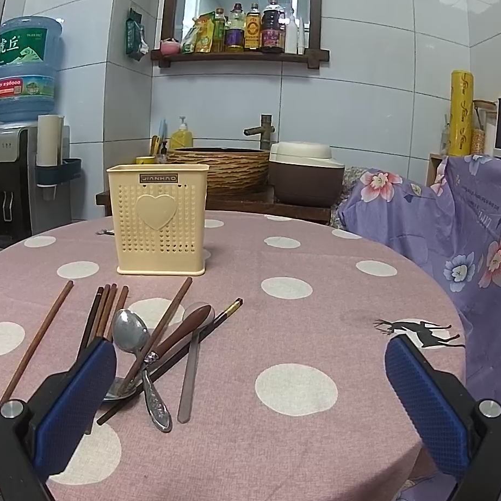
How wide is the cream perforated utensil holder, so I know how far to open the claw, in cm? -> 13.2
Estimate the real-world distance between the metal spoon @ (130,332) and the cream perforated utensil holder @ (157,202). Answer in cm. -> 20.0
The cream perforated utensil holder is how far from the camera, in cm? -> 44.6
